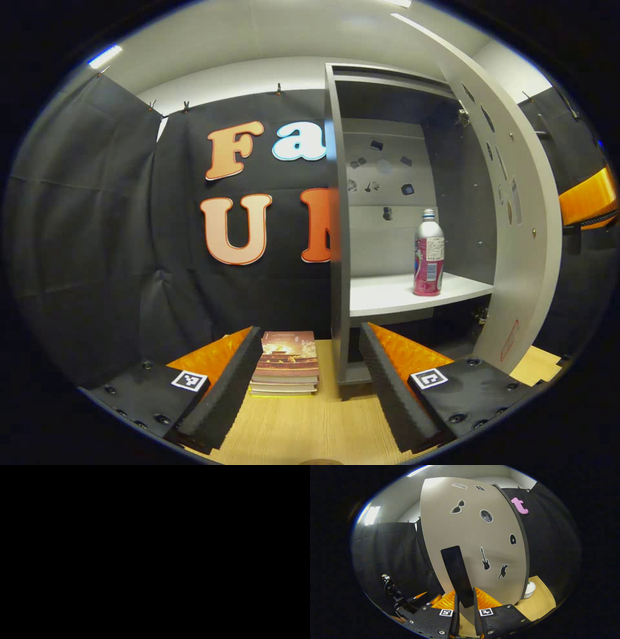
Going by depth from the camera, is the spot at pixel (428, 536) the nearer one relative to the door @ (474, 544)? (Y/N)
Y
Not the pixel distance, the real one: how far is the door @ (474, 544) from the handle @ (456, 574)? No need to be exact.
72 millimeters
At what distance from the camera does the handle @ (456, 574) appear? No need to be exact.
122 millimeters
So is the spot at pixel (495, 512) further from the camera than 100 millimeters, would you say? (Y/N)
Y
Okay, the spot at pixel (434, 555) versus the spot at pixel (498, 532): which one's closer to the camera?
The spot at pixel (434, 555)
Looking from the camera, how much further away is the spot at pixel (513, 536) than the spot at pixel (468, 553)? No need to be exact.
32 millimeters
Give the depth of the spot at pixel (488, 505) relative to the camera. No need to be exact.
153 millimeters
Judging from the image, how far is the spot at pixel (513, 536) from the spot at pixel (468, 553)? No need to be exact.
140 millimeters
